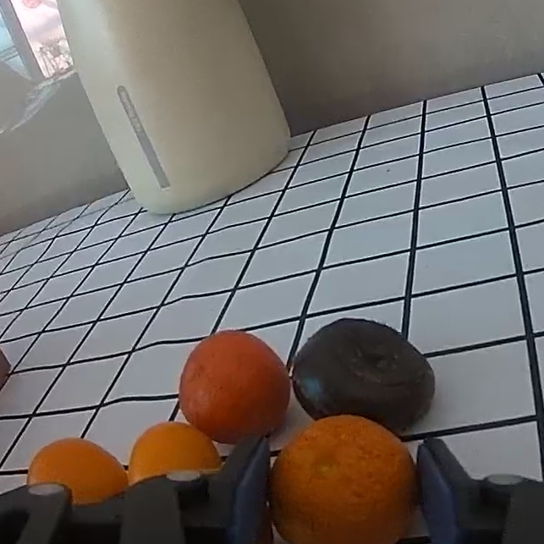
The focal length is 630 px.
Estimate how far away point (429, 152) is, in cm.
38.9
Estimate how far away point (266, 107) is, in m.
0.445
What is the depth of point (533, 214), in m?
0.285
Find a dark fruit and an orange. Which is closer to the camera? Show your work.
Dark fruit: pixel (357, 368), depth ≈ 19.0 cm
Orange: pixel (343, 482), depth ≈ 12.6 cm
Depths: 12.6 < 19.0
Closer: orange
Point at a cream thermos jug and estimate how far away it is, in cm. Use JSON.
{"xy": [169, 62], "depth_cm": 39.1}
